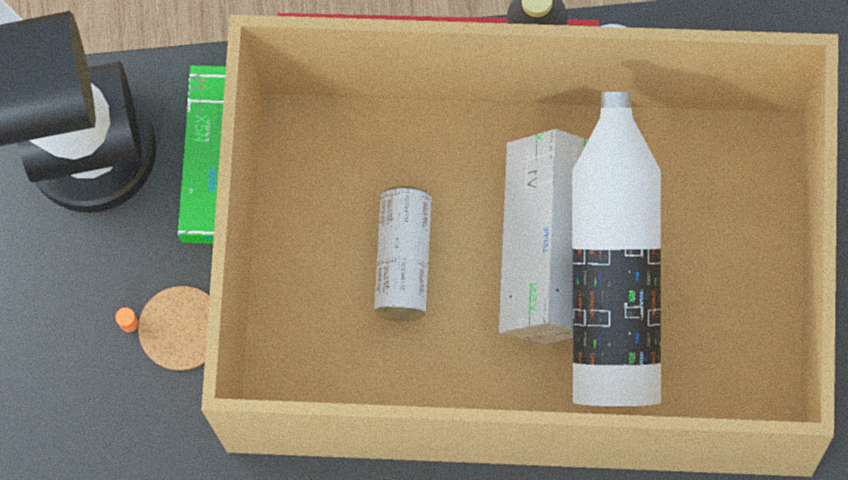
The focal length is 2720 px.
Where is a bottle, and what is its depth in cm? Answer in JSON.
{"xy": [616, 264], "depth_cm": 268.5}
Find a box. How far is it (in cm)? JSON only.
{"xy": [539, 237], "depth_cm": 276.6}
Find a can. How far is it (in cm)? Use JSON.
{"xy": [403, 254], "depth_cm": 280.0}
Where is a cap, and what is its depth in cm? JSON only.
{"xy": [127, 319], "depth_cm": 282.3}
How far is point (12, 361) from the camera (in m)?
2.85
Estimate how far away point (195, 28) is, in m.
3.72
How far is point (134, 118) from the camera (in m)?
2.83
